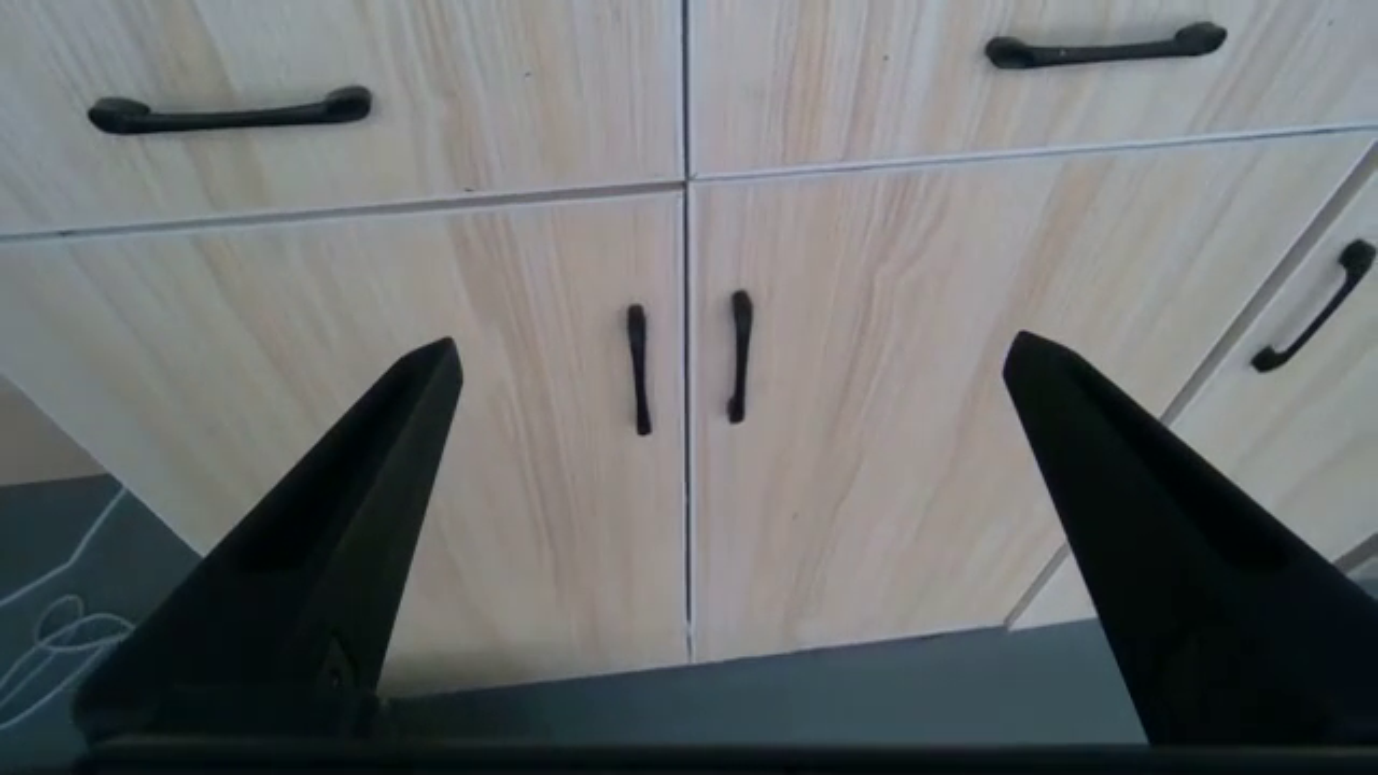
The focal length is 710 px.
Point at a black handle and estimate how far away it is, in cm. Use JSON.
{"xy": [121, 117], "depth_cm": 32.3}
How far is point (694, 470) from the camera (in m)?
0.665
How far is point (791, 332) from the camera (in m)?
0.532
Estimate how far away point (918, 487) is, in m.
0.771
